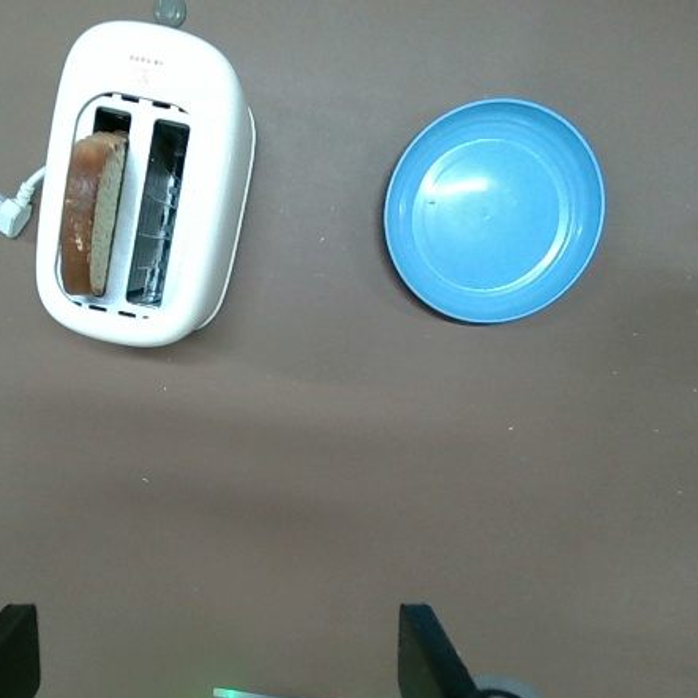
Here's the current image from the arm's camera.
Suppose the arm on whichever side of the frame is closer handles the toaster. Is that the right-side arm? No.
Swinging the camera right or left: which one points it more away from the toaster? Right.
